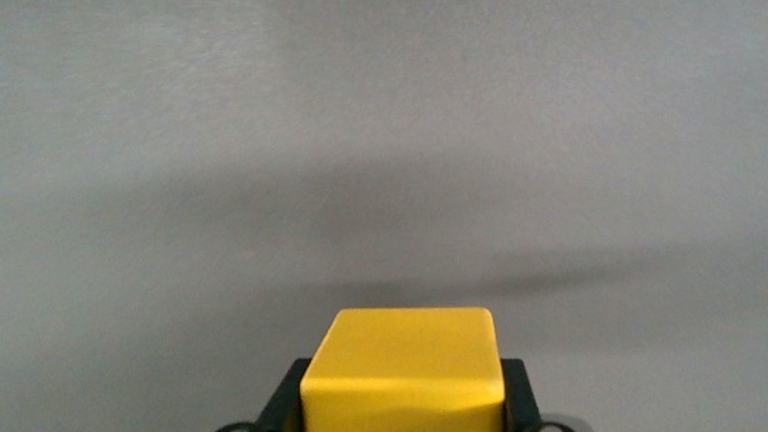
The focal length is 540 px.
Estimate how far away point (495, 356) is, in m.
0.135
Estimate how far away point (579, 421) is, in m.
0.268
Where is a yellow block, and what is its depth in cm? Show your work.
Pixel: (402, 386)
Edges: (304, 422), (502, 422)
Apparent size = 502 − 304 = 198 px
Actual size ≈ 4.6 cm
Depth = focal length × actual size ÷ apparent size = 540 × 4.6 ÷ 198 = 12.5 cm
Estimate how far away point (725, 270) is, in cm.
24.9
